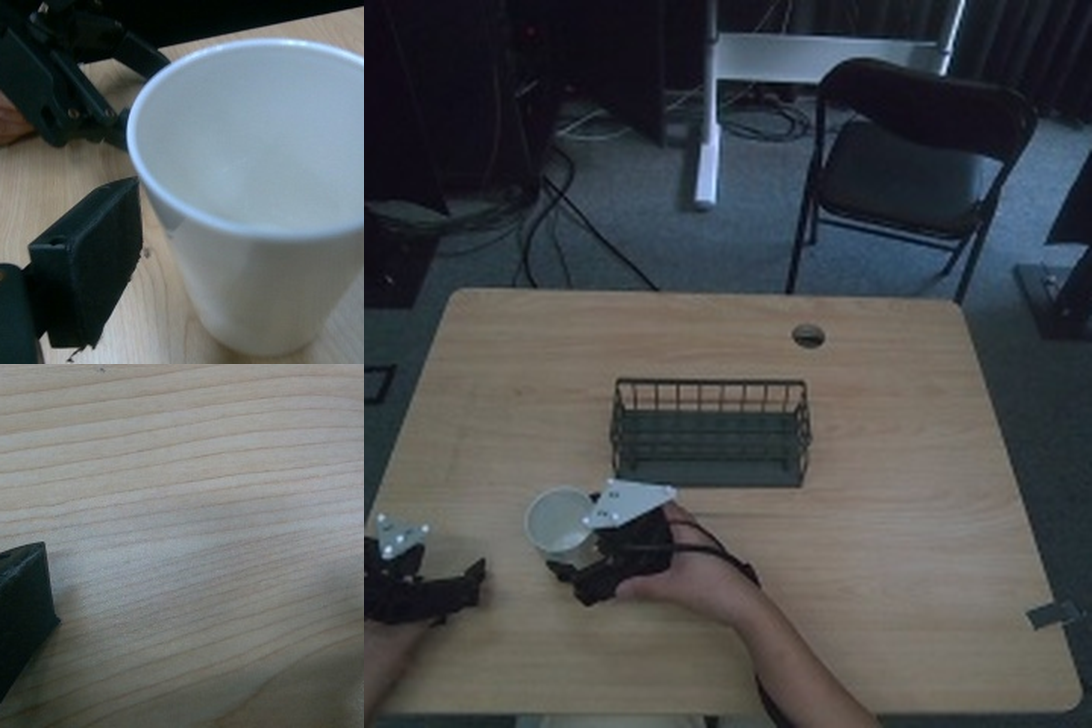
distance from pixel (x=150, y=226) to the white paper cup @ (x=273, y=175): 8.3cm
distance from pixel (x=300, y=167) to pixel (x=120, y=135): 10.7cm
distance from pixel (x=116, y=322) to pixel (x=32, y=52): 13.1cm
distance from pixel (x=269, y=173) to pixel (x=360, y=299): 7.5cm
